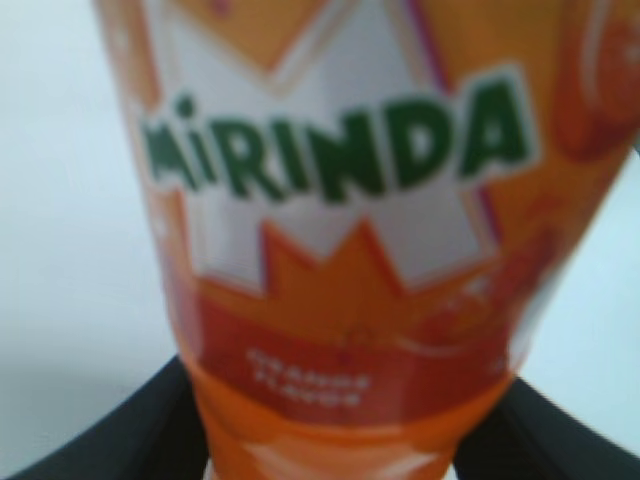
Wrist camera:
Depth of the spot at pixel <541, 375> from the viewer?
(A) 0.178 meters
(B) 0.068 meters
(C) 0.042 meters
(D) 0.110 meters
A
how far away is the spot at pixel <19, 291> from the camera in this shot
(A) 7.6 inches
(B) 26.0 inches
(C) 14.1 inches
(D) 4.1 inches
A
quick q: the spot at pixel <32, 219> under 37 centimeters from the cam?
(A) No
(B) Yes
B
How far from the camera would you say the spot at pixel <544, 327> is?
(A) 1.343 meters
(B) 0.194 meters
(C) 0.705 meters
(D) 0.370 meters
B
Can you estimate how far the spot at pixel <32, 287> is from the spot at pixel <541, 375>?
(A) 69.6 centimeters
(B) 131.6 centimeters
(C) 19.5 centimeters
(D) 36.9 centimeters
C
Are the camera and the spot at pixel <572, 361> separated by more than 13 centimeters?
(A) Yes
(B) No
A
